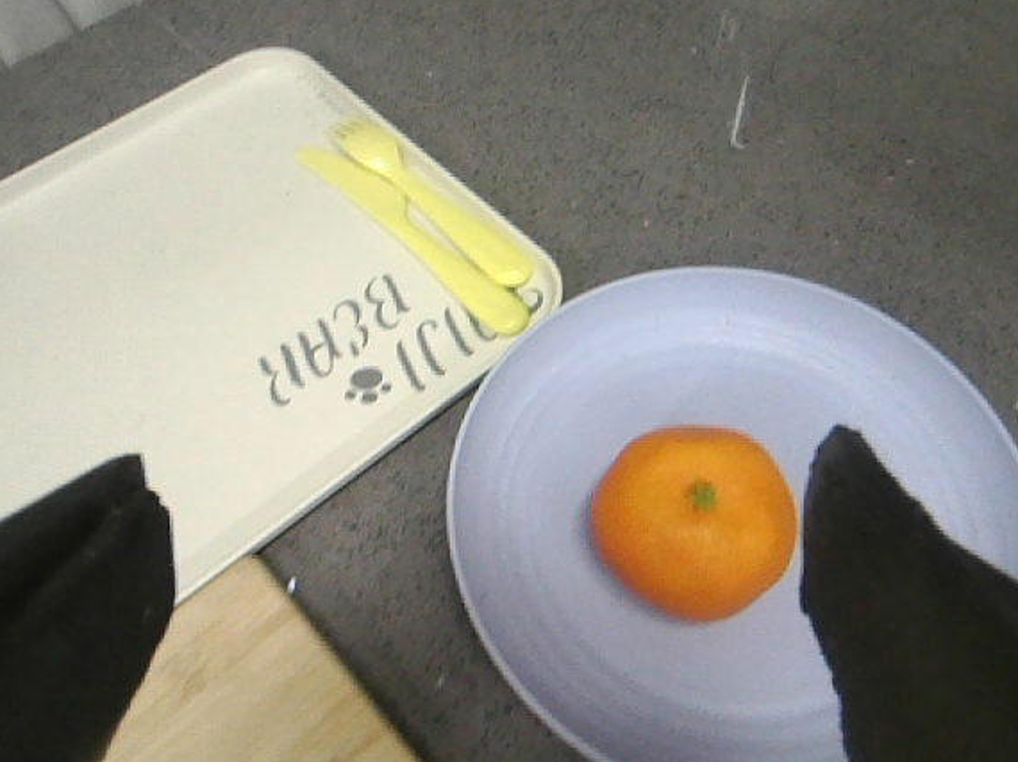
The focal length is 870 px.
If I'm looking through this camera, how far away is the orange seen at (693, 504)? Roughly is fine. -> 30 centimeters.
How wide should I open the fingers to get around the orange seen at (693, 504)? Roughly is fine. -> 7 centimeters.
